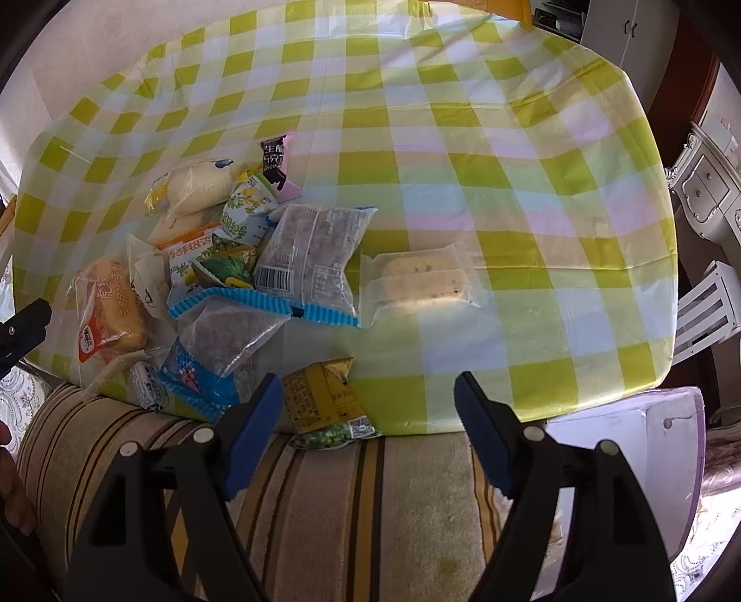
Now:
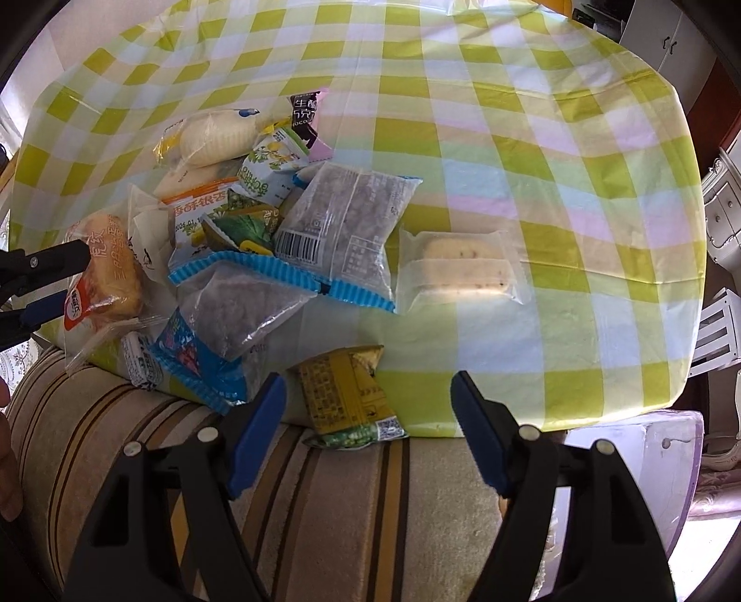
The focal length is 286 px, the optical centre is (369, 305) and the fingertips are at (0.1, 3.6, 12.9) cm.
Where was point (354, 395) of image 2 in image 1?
[327, 399]
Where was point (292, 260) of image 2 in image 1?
[270, 291]
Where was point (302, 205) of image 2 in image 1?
[273, 243]
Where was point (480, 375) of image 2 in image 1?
[445, 375]
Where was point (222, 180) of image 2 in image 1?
[207, 225]
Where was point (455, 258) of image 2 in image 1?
[411, 273]
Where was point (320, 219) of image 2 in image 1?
[288, 254]
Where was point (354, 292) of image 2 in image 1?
[324, 313]
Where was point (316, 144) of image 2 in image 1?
[285, 186]
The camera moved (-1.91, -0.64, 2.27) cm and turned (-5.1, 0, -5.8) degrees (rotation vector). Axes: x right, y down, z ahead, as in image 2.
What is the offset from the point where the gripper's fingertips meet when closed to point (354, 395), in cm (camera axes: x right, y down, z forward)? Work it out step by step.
Match in image 1: (327, 399)
Lens distortion: small
With the camera's turn undone = (327, 399) rotated by (5.1, 0, 5.8) degrees = (320, 367)
Disparity in x = 320 - 354 = -34 px
Pixels from centre = 320 - 369 = -49 px
Depth = (focal length × move right - pixels from centre × move ahead) / disparity = (286 × (-1.91) - (-49) × 2.27) / (-34) = (-546.26 - (-111.23)) / (-34) = -435.03 / (-34) = 12.8 cm
Right of the camera ≈ -0.7 cm
Down from the camera ≈ 4.2 cm
From the fingertips = (right, down, depth) - fingertips = (-0.7, 4.2, 12.8) - (0.1, 3.6, 12.9) = (-0.8, 0.6, -0.1) cm
Would closing now pinch that exact spot? yes
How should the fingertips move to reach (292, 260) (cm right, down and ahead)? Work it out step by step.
Match in image 1: (270, 291)
Lens distortion: too large to triangulate
Depth ≈ 14.5 cm
Right of the camera = (x - centre x) × depth / focal length = (292 - 369) × 14.5 / 286 = -3.9 cm
Down from the camera = (y - centre y) × depth / focal length = (260 - 305) × 14.5 / 286 = -2.3 cm
From the fingertips = (right, down, depth) - fingertips = (-3.9, -2.3, 14.5) - (0.1, 3.6, 12.9) = (-4.0, -5.9, 1.6) cm
Would closing now pinch that exact spot? no
